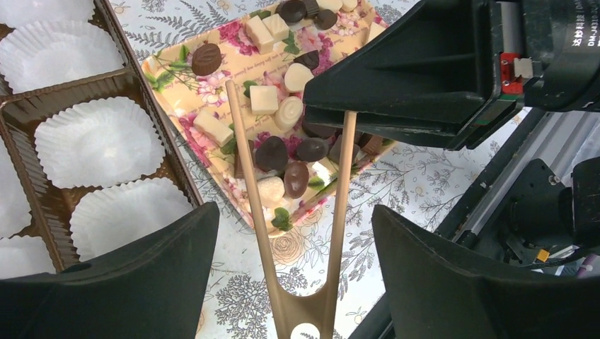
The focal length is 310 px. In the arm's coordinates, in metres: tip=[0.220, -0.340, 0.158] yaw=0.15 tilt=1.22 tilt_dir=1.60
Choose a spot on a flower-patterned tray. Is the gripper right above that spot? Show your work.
Flower-patterned tray: at (186, 92)
Spot straight below the gripper: (249, 242)
Error right in the picture ≈ -0.072 m
Error up in the picture ≈ 0.144 m
Picture right, in the arm's axes = (cos(yaw), sin(yaw)) = (cos(0.15), sin(0.15)) = (0.989, 0.149)
Picture up, in the arm's axes = (-sin(yaw), cos(yaw)) = (-0.149, 0.989)
Move = error right × picture right + error up × picture up = -0.072 × (0.989, 0.149) + 0.144 × (-0.149, 0.989) = (-0.093, 0.132) m
Target = tip + move = (0.220, -0.340) + (-0.093, 0.132) = (0.127, -0.208) m
Length of the move = √((-0.093)² + 0.132²) = 0.161 m
Lined up (within 0.02 m)? 0.161 ≥ 0.02, so no
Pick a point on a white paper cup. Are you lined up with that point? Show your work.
White paper cup: at (124, 211)
Spot straight below the gripper: (249, 242)
Error right in the picture ≈ -0.108 m
Error up in the picture ≈ 0.021 m
Picture right, in the arm's axes = (cos(yaw), sin(yaw)) = (cos(0.15), sin(0.15)) = (0.989, 0.149)
Picture up, in the arm's axes = (-sin(yaw), cos(yaw)) = (-0.149, 0.989)
Move = error right × picture right + error up × picture up = -0.108 × (0.989, 0.149) + 0.021 × (-0.149, 0.989) = (-0.110, 0.005) m
Target = tip + move = (0.220, -0.340) + (-0.110, 0.005) = (0.110, -0.335) m
Length of the move = √((-0.110)² + 0.005²) = 0.110 m
Lined up (within 0.02 m)? 0.110 ≥ 0.02, so no
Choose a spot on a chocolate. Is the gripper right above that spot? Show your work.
Chocolate: at (206, 59)
Spot straight below the gripper: (249, 242)
Error right in the picture ≈ -0.056 m
Error up in the picture ≈ 0.175 m
Picture right, in the arm's axes = (cos(yaw), sin(yaw)) = (cos(0.15), sin(0.15)) = (0.989, 0.149)
Picture up, in the arm's axes = (-sin(yaw), cos(yaw)) = (-0.149, 0.989)
Move = error right × picture right + error up × picture up = -0.056 × (0.989, 0.149) + 0.175 × (-0.149, 0.989) = (-0.081, 0.165) m
Target = tip + move = (0.220, -0.340) + (-0.081, 0.165) = (0.139, -0.175) m
Length of the move = √((-0.081)² + 0.165²) = 0.184 m
Lined up (within 0.02 m)? 0.184 ≥ 0.02, so no
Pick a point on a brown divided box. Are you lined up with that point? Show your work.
Brown divided box: at (27, 107)
Spot straight below the gripper: (249, 242)
Error right in the picture ≈ -0.178 m
Error up in the picture ≈ 0.090 m
Picture right, in the arm's axes = (cos(yaw), sin(yaw)) = (cos(0.15), sin(0.15)) = (0.989, 0.149)
Picture up, in the arm's axes = (-sin(yaw), cos(yaw)) = (-0.149, 0.989)
Move = error right × picture right + error up × picture up = -0.178 × (0.989, 0.149) + 0.090 × (-0.149, 0.989) = (-0.189, 0.062) m
Target = tip + move = (0.220, -0.340) + (-0.189, 0.062) = (0.031, -0.278) m
Length of the move = √((-0.189)² + 0.062²) = 0.199 m
Lined up (within 0.02 m)? 0.199 ≥ 0.02, so no
